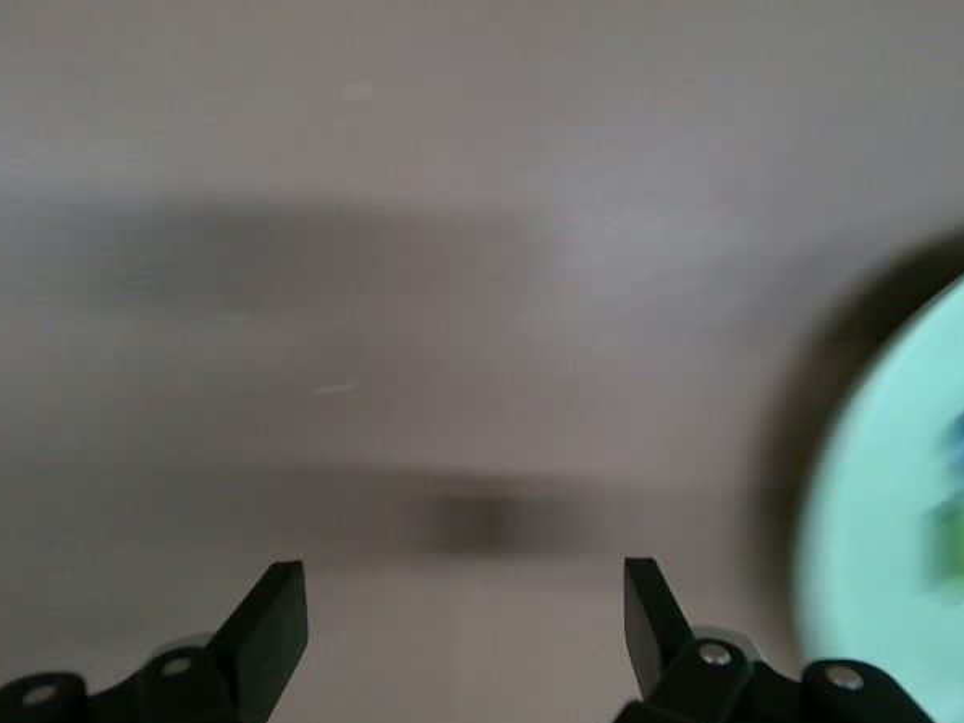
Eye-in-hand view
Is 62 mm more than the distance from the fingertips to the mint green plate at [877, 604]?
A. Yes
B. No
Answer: B.
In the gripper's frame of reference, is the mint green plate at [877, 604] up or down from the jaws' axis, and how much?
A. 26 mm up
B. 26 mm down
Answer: B.
